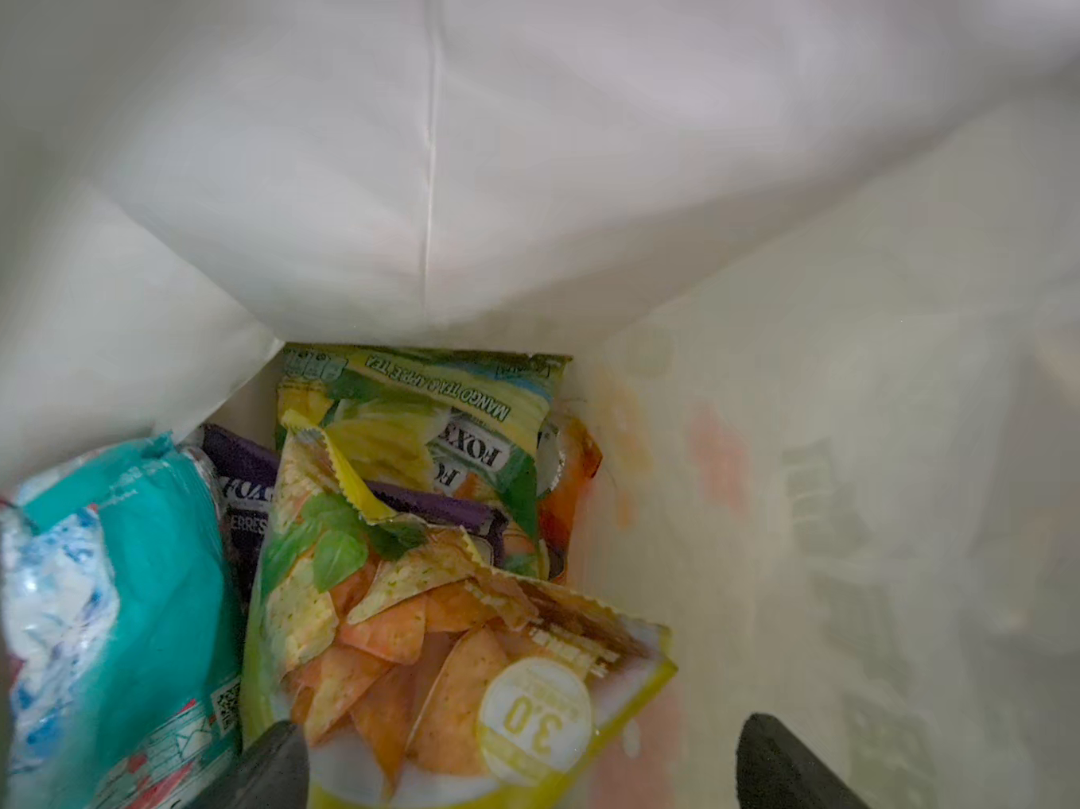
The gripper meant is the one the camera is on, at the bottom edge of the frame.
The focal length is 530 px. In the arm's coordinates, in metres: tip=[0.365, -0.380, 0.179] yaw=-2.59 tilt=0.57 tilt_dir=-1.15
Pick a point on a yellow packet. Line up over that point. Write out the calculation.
Yellow packet: pixel (459, 679)
Going straight down, the gripper lands at: (520, 757)
Error right in the image ≈ -0.012 m
Error up in the image ≈ 0.012 m
Image right, in the arm's axes = (cos(yaw), sin(yaw)) = (cos(-2.59), sin(-2.59)) = (-0.852, -0.524)
Image up, in the arm's axes = (-sin(yaw), cos(yaw)) = (0.524, -0.852)
Move = error right × image right + error up × image up = -0.012 × (-0.852, -0.524) + 0.012 × (0.524, -0.852) = (0.017, -0.004) m
Target = tip + move = (0.365, -0.380) + (0.017, -0.004) = (0.382, -0.384) m
Length of the move = √(0.017² + (-0.004)²) = 0.017 m
Already lined up (within 0.02 m)? 0.017 < 0.02, so yes
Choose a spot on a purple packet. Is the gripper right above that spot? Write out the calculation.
Purple packet: pixel (242, 460)
Going straight down, the gripper lands at: (520, 757)
Error right in the image ≈ -0.094 m
Error up in the image ≈ 0.058 m
Image right, in the arm's axes = (cos(yaw), sin(yaw)) = (cos(-2.59), sin(-2.59)) = (-0.852, -0.524)
Image up, in the arm's axes = (-sin(yaw), cos(yaw)) = (0.524, -0.852)
Move = error right × image right + error up × image up = -0.094 × (-0.852, -0.524) + 0.058 × (0.524, -0.852) = (0.110, 0.000) m
Target = tip + move = (0.365, -0.380) + (0.110, 0.000) = (0.475, -0.380) m
Length of the move = √(0.110² + 0.000²) = 0.110 m
Lined up (within 0.02 m)? 0.110 ≥ 0.02, so no
